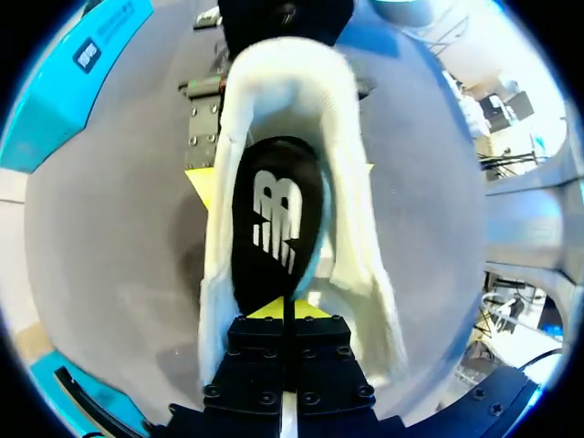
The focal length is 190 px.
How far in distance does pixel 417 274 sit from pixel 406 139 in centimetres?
15.8

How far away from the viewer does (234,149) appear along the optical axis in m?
0.069

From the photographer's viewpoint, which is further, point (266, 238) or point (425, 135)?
point (425, 135)

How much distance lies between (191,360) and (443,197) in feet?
1.155

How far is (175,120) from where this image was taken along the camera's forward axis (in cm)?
14.7

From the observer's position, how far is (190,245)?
150mm

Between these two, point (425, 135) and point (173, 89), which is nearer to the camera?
point (173, 89)

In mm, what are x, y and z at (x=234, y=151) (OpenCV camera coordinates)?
(-22, -28, 69)

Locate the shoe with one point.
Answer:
(355, 227)

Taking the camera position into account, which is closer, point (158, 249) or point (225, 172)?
point (225, 172)

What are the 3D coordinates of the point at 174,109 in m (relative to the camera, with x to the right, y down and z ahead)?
(-0.119, -0.117, 0.147)

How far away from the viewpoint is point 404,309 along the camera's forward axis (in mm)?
178

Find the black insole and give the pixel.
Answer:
(274, 219)

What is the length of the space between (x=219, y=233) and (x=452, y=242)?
0.897ft

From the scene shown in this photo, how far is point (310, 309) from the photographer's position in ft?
0.322

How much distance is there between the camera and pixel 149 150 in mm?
143

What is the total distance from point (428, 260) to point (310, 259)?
0.173 m

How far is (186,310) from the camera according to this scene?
0.147 metres

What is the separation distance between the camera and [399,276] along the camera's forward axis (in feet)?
0.579
